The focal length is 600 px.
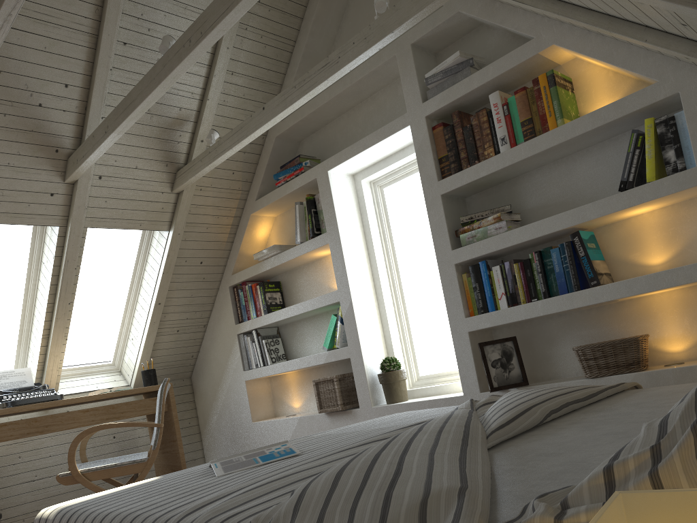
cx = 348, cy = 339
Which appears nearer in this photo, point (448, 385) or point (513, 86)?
point (513, 86)

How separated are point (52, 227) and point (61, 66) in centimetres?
87

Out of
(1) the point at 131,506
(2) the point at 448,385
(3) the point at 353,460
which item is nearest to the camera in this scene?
(3) the point at 353,460

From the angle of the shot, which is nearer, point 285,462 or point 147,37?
point 285,462

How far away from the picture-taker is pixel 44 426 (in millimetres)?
3316

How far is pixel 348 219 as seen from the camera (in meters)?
3.36

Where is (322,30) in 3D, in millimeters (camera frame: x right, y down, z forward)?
(-148, -1735, 3370)

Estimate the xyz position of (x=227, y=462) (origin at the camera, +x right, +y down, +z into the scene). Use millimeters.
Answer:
(-310, 313, 1528)

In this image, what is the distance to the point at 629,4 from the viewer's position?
58.7 inches

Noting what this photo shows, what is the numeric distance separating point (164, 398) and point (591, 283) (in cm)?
195

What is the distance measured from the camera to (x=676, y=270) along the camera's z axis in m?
2.12

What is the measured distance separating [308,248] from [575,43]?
1725mm

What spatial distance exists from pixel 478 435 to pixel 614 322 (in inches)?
65.0

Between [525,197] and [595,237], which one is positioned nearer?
[595,237]

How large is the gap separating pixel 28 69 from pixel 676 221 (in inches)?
110

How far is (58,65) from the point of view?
2722mm

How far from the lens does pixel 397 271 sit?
3426 millimetres

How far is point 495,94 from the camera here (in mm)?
2594

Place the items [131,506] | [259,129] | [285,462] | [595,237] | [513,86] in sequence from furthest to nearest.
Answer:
[259,129] → [513,86] → [595,237] → [285,462] → [131,506]

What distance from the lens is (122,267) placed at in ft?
12.7

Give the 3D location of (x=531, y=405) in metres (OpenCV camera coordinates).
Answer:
(0.43, 0.15, 1.40)

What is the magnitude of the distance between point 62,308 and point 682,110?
10.4 ft

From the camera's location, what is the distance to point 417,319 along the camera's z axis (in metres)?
3.42
